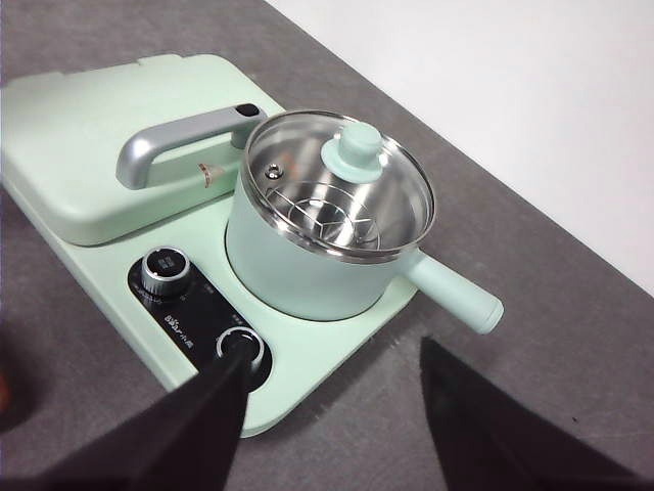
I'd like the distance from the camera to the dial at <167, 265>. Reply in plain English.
About 336 millimetres.
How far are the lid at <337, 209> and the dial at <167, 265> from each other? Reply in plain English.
Looks like 149 millimetres.
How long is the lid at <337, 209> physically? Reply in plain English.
Approximately 150 millimetres.
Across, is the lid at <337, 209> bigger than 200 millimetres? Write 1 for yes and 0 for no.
0
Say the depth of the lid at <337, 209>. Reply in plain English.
Estimated at 404 millimetres.
